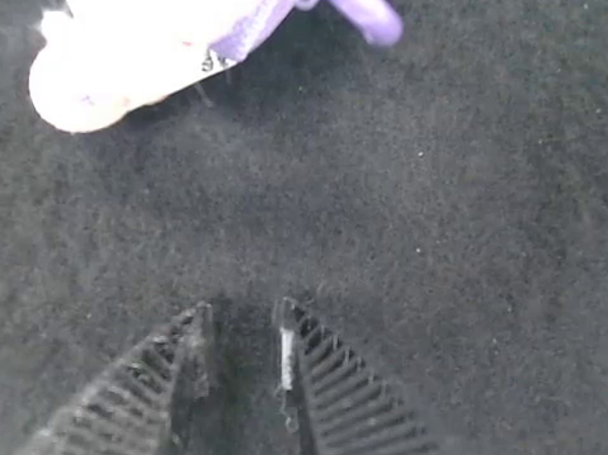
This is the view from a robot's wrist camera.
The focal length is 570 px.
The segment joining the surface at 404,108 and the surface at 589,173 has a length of 5.0cm.
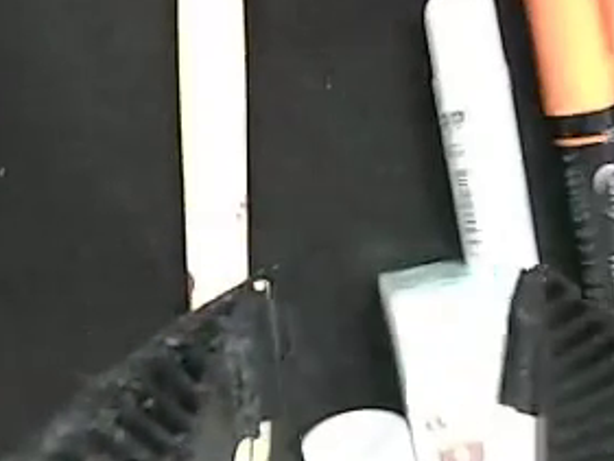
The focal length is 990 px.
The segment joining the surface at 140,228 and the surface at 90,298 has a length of 1.6cm.
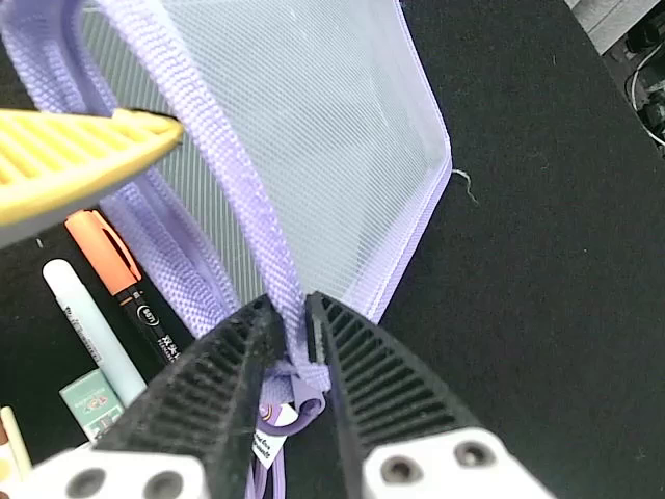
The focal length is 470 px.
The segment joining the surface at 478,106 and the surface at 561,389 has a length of 18.3cm.
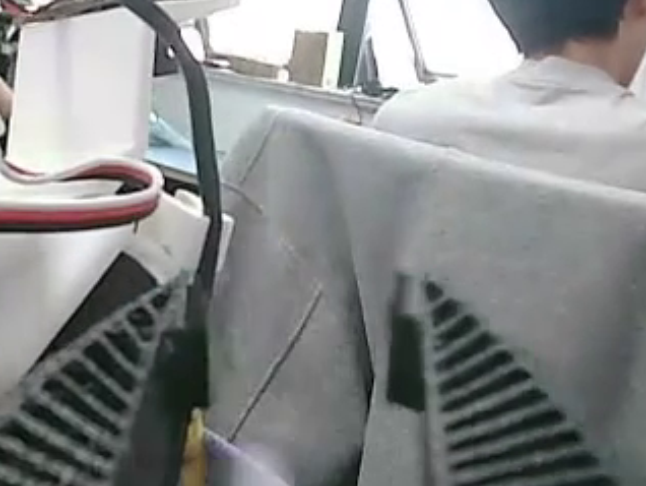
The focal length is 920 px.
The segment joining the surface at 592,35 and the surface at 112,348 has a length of 92.4cm.
